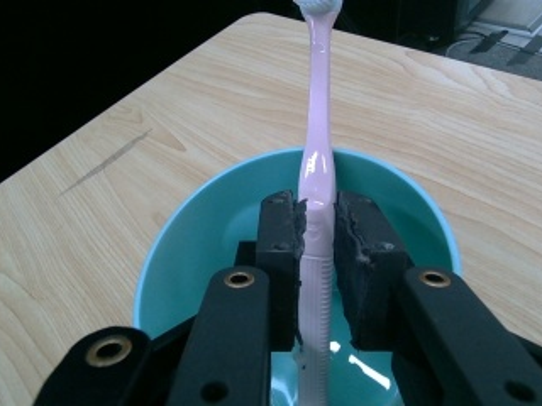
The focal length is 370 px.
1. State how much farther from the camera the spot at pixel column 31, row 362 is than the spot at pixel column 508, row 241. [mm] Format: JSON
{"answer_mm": 29}
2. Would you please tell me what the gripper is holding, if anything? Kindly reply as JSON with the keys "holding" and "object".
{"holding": true, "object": "pink toothbrush"}
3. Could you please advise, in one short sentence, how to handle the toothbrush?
Please hold it gently but firmly by the handle and avoid touching the bristles to keep them clean.
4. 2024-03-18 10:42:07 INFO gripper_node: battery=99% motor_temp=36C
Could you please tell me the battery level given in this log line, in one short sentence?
The battery level is 99%.
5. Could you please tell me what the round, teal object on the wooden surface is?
A teal bowl or cup
